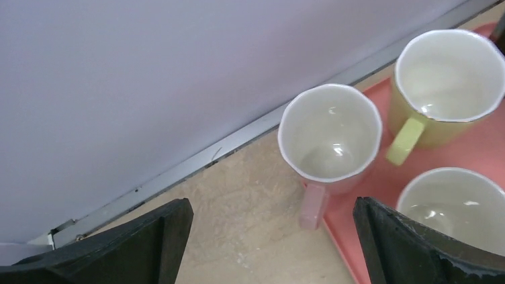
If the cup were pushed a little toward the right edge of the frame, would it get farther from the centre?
Yes.

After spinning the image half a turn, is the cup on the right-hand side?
No.

